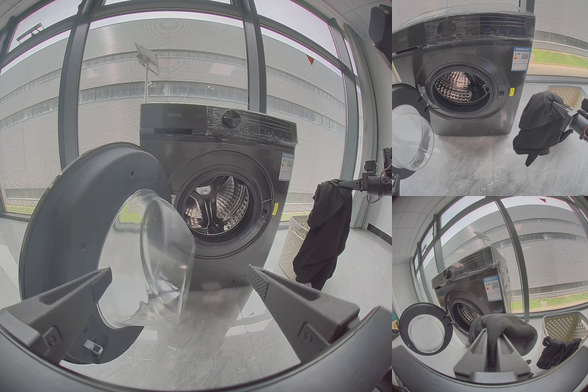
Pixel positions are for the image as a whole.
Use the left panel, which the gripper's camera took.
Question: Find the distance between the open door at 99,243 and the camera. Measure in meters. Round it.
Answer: ~0.15 m.

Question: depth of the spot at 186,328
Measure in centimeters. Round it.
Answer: ~49 cm.

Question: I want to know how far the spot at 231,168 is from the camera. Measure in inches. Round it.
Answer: ~20 in.

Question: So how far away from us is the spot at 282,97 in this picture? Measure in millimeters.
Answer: ~1017 mm.

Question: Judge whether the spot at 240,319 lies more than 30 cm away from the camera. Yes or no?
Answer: Yes.

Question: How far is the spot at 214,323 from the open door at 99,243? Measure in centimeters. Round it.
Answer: ~66 cm.

